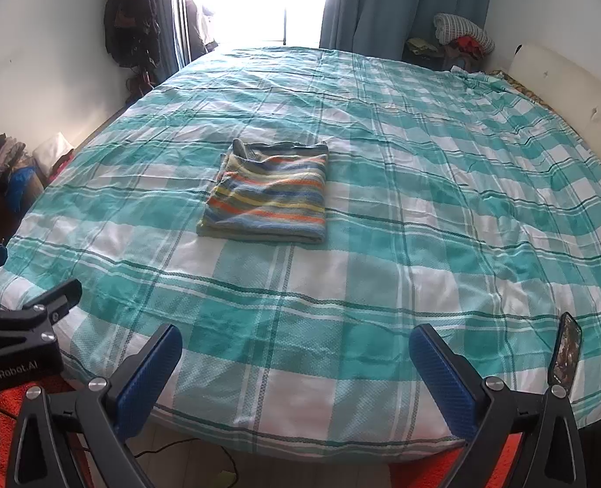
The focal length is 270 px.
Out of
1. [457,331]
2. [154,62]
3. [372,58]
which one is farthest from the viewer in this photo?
[154,62]

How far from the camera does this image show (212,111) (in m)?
0.669

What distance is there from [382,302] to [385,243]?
0.105 m

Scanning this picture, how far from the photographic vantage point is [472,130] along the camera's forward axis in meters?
0.732

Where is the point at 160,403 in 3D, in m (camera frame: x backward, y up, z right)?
(-0.231, -0.178, -0.155)

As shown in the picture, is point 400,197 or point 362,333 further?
point 400,197

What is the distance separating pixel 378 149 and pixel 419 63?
193.7 cm

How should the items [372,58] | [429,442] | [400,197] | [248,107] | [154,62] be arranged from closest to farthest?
[429,442], [400,197], [248,107], [372,58], [154,62]

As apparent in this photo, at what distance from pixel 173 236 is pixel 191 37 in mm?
3039

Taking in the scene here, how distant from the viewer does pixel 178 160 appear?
0.514m

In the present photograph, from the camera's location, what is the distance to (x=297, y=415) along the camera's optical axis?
0.790ft

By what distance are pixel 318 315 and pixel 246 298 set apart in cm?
8.9

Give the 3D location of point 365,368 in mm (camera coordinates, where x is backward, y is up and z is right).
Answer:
(-272, -139, 73)

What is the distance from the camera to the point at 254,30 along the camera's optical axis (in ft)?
7.687

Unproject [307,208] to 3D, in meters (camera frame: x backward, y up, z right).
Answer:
(-0.410, 0.054, 0.011)

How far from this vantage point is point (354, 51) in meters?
1.819

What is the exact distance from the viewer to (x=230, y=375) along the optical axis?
0.846 ft

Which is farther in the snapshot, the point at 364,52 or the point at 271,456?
the point at 364,52

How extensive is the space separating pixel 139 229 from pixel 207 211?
13.2cm

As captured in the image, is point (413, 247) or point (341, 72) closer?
point (413, 247)

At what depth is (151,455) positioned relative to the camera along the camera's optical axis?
504 mm

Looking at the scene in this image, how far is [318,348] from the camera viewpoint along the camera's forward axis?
28.6cm

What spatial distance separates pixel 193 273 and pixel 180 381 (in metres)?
0.144
